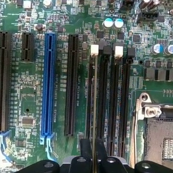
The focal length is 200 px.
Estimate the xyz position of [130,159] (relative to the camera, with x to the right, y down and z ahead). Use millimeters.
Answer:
(41, 67, 189)

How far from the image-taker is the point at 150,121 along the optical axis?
18.8 cm

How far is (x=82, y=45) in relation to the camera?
7.24 inches

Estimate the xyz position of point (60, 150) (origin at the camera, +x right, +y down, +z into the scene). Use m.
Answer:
(-0.024, 0.059, 0.187)

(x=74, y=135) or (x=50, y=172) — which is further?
(x=74, y=135)

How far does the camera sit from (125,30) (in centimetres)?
18.6

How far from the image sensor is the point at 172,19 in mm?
187

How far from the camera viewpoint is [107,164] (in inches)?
4.22

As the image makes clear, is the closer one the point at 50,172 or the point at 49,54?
the point at 50,172

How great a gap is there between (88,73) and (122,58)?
33mm

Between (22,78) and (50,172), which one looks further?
(22,78)

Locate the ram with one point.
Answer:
(93, 128)

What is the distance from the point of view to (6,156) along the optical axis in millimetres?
169

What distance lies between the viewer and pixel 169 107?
18.7 cm

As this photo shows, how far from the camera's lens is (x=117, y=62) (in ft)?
0.584

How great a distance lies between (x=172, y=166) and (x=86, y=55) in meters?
0.131

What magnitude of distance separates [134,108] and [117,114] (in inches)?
0.67

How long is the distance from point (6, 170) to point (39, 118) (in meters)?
0.058
